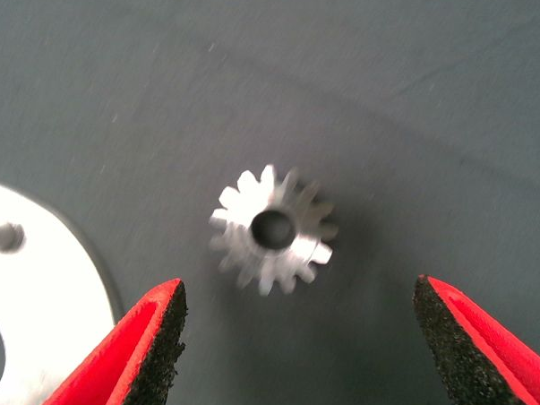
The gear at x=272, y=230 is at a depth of 0.14 metres.
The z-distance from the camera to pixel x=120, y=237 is 0.14 metres.
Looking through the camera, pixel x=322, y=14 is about 0.14 metres away.
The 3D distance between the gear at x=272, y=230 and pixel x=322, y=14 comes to 0.09 metres.
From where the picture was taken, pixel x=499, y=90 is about 0.14 metres away.
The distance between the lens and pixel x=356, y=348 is 0.14 metres.
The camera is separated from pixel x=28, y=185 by 0.14 metres.
